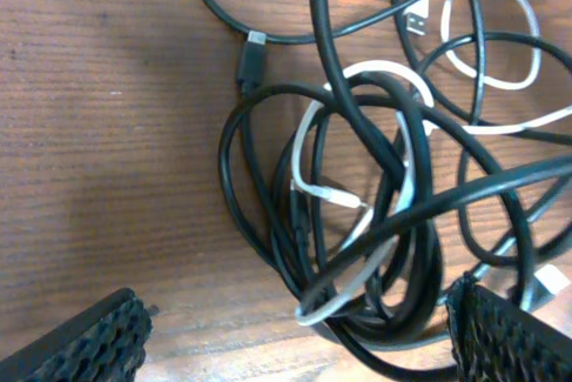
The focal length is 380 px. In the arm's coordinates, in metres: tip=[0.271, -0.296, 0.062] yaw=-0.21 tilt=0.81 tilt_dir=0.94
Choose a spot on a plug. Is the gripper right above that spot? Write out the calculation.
Plug: pixel (418, 9)
Spot straight below the gripper: (233, 296)
Error right in the image ≈ 0.103 m
Error up in the image ≈ 0.168 m
Image right, in the arm's axes = (cos(yaw), sin(yaw)) = (cos(-0.21), sin(-0.21)) = (0.978, -0.208)
Image up, in the arm's axes = (-sin(yaw), cos(yaw)) = (0.208, 0.978)
Move = error right × image right + error up × image up = 0.103 × (0.978, -0.208) + 0.168 × (0.208, 0.978) = (0.136, 0.143) m
Target = tip + move = (0.271, -0.296) + (0.136, 0.143) = (0.407, -0.153) m
Length of the move = √(0.136² + 0.143²) = 0.197 m
Lined up (within 0.02 m)? 0.197 ≥ 0.02, so no
